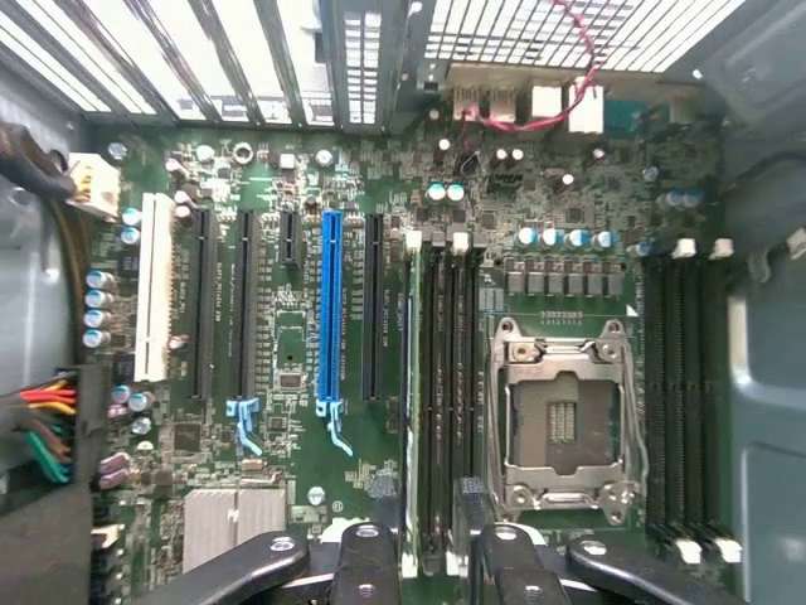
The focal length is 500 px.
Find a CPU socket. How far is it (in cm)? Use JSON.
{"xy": [563, 427], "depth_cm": 24.7}
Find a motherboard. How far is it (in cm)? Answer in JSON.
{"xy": [331, 320], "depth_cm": 23.7}
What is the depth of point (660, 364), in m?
0.25
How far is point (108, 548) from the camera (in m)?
0.22
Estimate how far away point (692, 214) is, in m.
0.26
